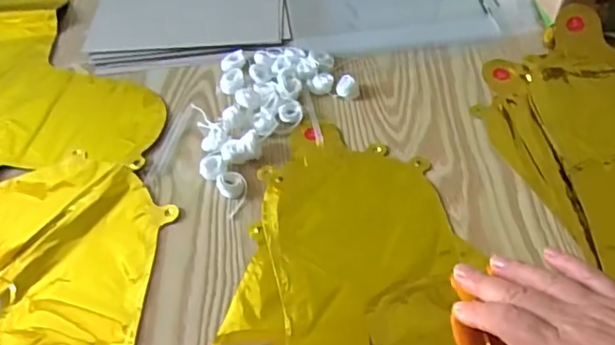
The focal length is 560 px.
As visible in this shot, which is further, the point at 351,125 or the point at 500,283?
the point at 351,125

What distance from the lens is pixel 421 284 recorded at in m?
0.37

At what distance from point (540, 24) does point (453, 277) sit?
1.045 feet

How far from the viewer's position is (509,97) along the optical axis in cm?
49.0

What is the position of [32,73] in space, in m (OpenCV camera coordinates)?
(-0.267, -0.096, 0.542)

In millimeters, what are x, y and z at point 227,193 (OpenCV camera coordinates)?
(-62, 16, 430)

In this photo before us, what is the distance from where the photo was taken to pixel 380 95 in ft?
1.65

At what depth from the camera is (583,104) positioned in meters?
0.48

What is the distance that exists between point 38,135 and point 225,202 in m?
0.19

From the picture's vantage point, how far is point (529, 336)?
0.30 m

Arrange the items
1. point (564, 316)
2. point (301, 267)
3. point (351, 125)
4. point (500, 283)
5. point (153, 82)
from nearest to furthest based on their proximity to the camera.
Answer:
point (564, 316), point (500, 283), point (301, 267), point (351, 125), point (153, 82)

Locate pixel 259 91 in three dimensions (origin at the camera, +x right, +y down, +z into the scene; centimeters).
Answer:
(-4.3, -7.1, 49.2)

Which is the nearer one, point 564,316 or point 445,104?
point 564,316

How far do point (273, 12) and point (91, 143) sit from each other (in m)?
0.24

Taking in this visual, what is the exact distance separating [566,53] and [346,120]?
215mm

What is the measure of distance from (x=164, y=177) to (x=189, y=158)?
2.6 centimetres

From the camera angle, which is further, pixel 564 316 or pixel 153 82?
pixel 153 82

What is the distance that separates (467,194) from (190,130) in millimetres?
237

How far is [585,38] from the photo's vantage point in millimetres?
511

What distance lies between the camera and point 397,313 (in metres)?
0.36

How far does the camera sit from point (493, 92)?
496mm

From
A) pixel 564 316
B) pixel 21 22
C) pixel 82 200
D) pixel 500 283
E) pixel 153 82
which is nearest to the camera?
pixel 564 316

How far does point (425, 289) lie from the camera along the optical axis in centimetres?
36.8
